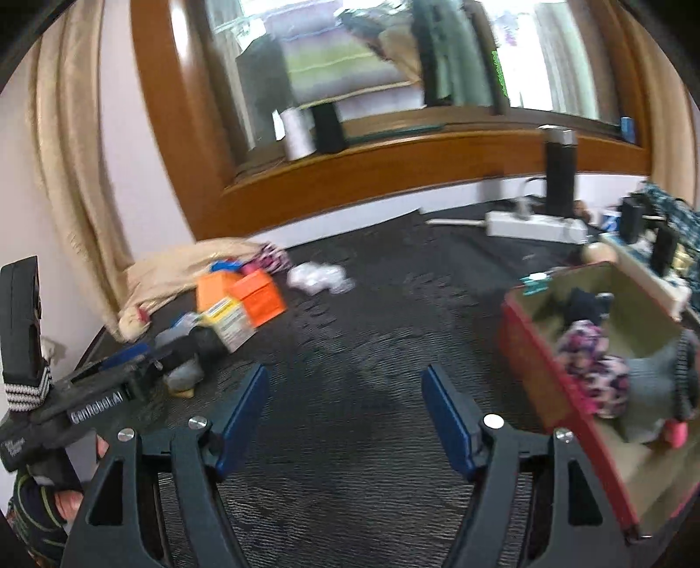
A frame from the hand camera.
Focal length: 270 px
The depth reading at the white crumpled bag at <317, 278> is thirty-seven centimetres.
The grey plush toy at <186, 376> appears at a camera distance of twenty-seven centimetres.
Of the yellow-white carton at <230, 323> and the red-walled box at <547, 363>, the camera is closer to the red-walled box.
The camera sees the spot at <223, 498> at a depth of seventeen centimetres.
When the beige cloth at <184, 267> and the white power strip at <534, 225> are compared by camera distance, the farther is the beige cloth.
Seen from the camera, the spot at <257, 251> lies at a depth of fifty-six centimetres.
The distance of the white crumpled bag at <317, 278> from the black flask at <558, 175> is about forty-five centimetres.
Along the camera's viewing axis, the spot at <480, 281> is thirty-one centimetres out.
